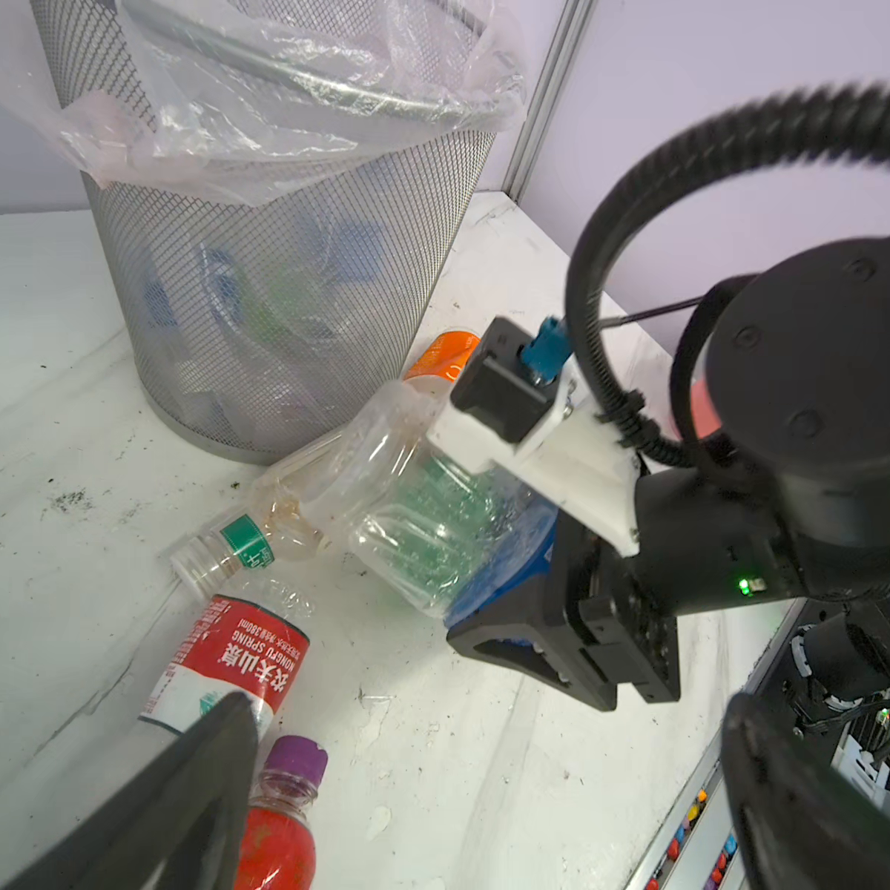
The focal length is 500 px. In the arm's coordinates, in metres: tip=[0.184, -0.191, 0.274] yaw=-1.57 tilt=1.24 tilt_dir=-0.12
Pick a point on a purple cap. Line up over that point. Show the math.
Purple cap: at (297, 755)
Where the gripper would land: (323, 871)
Gap right in the picture ≈ -0.027 m
Gap up in the picture ≈ 0.043 m
Picture right, in the arm's axes = (cos(yaw), sin(yaw)) = (cos(-1.57), sin(-1.57)) = (0.001, -1.000)
Picture up, in the arm's axes = (-sin(yaw), cos(yaw)) = (1.000, 0.001)
Move = gap right * picture right + gap up * picture up = -0.027 * (0.001, -1.000) + 0.043 * (1.000, 0.001) = (0.043, 0.027) m
Target = tip + move = (0.184, -0.191) + (0.043, 0.027) = (0.227, -0.164) m
Length of the move = sqrt(0.043^2 + 0.027^2) = 0.051 m
Lined up before the move (within 0.02 m)? 0.051 >= 0.02, so no
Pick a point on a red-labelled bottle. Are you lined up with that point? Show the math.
Red-labelled bottle: at (277, 845)
Where the gripper would land: (323, 871)
Gap right in the picture ≈ -0.028 m
Gap up in the picture ≈ 0.005 m
Picture right, in the arm's axes = (cos(yaw), sin(yaw)) = (cos(-1.57), sin(-1.57)) = (0.001, -1.000)
Picture up, in the arm's axes = (-sin(yaw), cos(yaw)) = (1.000, 0.001)
Move = gap right * picture right + gap up * picture up = -0.028 * (0.001, -1.000) + 0.005 * (1.000, 0.001) = (0.005, 0.028) m
Target = tip + move = (0.184, -0.191) + (0.005, 0.028) = (0.189, -0.163) m
Length of the move = sqrt(0.005^2 + 0.028^2) = 0.028 m
Lined up (within 0.02 m)? 0.028 >= 0.02, so no
